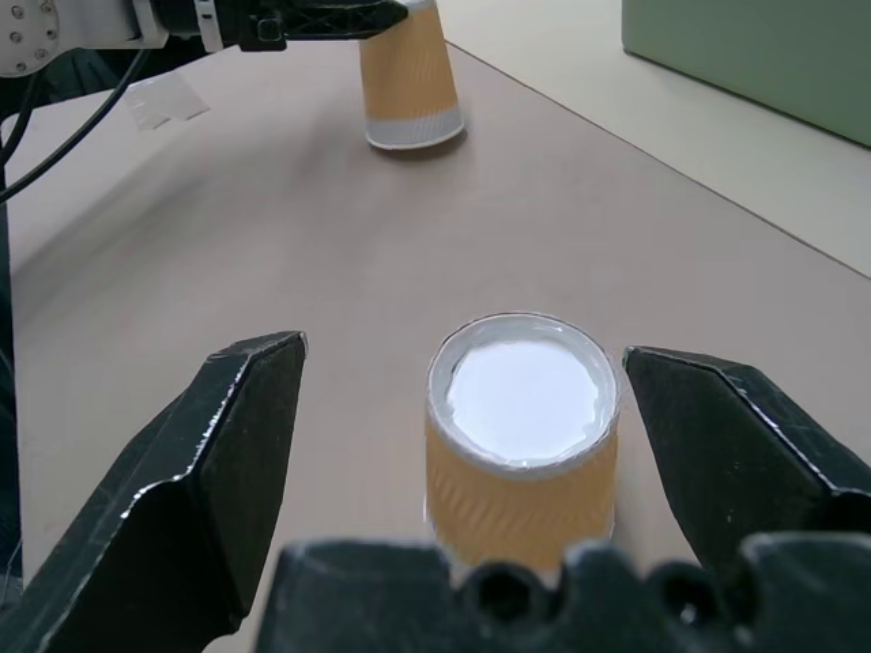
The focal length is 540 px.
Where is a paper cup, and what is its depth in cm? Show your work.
Location: (410, 91)
Edge pixels: (364, 85), (449, 66)
Apparent size = √((449 - 364)² + (85 - 66)²) = 87 px
True size ≈ 5.7 cm
Distance = focal length × true size / apparent size = 540 × 5.7 / 87 = 35.4 cm
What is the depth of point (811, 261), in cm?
27.1
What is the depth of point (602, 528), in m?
0.17
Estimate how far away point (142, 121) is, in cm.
46.6
